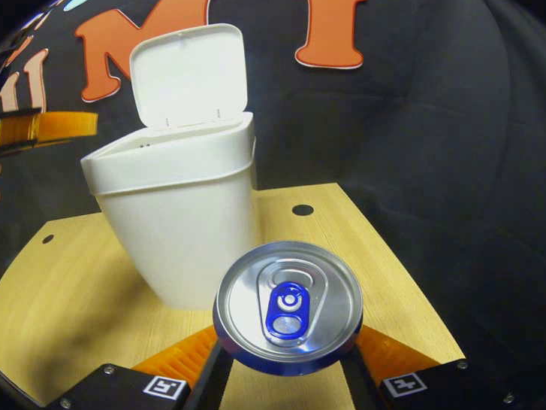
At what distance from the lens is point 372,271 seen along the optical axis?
362 millimetres

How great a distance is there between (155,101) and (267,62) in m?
0.24

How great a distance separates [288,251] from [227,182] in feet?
0.45

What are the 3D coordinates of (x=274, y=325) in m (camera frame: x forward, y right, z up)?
(0.081, 0.000, -0.052)

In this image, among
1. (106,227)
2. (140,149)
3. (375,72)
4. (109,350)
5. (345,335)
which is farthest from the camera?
(106,227)

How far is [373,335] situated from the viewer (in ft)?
0.34

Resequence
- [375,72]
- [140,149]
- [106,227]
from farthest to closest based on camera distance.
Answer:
1. [106,227]
2. [375,72]
3. [140,149]

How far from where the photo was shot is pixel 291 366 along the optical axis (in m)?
0.07

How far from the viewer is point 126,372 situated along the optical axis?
5.9 centimetres

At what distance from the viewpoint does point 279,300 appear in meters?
0.09

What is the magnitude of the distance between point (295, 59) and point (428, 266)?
2.347ft

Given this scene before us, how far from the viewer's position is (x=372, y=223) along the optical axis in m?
0.66

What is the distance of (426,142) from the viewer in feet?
1.61

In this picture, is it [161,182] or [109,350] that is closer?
[161,182]

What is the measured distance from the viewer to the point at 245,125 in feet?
0.71

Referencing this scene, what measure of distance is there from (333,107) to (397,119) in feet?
0.56

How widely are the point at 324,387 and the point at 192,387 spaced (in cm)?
23.6

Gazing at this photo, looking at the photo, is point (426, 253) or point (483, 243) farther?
point (426, 253)

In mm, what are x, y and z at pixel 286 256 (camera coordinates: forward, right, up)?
(99, 6, -24)

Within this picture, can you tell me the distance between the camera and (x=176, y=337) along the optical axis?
10.93 inches

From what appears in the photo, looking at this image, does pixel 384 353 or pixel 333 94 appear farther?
pixel 333 94

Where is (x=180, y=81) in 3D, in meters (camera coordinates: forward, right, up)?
(0.283, -0.132, 0.201)

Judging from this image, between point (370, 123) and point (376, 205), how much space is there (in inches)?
10.11
